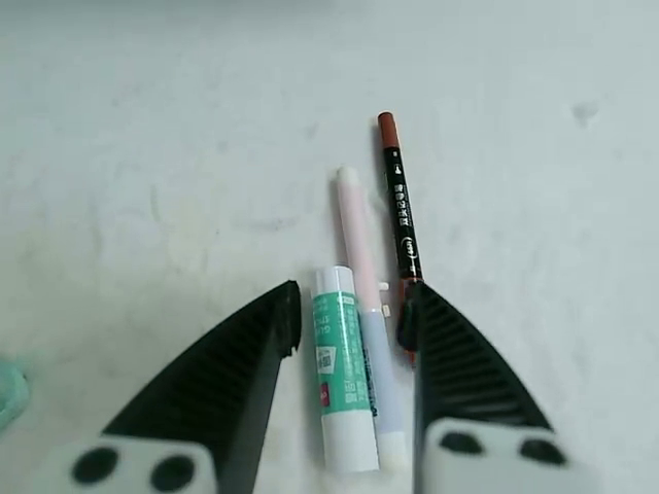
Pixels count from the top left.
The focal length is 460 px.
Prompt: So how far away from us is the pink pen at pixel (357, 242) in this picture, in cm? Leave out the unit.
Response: 25.9

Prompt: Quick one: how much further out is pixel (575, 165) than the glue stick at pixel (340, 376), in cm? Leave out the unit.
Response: 10.4

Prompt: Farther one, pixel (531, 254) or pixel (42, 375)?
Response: pixel (531, 254)

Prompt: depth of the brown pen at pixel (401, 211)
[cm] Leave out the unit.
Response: 27.3

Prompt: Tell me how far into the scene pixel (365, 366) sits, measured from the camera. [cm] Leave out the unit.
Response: 22.2

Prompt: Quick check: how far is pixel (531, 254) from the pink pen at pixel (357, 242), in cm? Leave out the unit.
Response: 10.8

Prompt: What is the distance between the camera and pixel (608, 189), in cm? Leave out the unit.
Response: 31.0

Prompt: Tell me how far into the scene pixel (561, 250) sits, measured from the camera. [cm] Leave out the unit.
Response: 28.3

